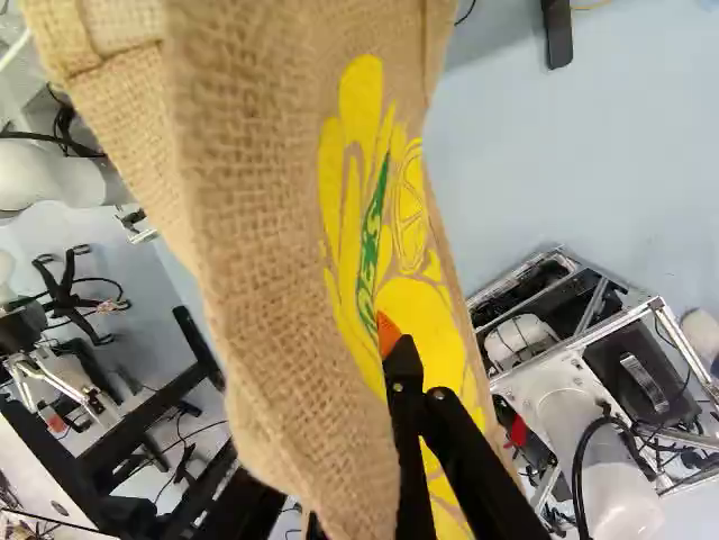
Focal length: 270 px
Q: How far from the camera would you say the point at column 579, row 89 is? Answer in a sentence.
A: From where the picture was taken, the point at column 579, row 89 is about 84.1 cm away.
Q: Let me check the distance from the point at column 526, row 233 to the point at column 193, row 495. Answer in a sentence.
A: The segment joining the point at column 526, row 233 and the point at column 193, row 495 has a length of 231.4 cm.
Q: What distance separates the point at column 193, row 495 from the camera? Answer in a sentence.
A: The point at column 193, row 495 appears at a camera distance of 160.6 cm.
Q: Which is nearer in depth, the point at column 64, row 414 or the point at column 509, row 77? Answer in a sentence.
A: Between the point at column 64, row 414 and the point at column 509, row 77, the lens is nearest to the point at column 509, row 77.
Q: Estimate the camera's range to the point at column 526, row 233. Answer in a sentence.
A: The camera sees the point at column 526, row 233 at a depth of 102.6 cm.
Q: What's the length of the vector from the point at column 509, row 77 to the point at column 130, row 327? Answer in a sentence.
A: The point at column 509, row 77 and the point at column 130, row 327 sit about 238.4 cm from each other.
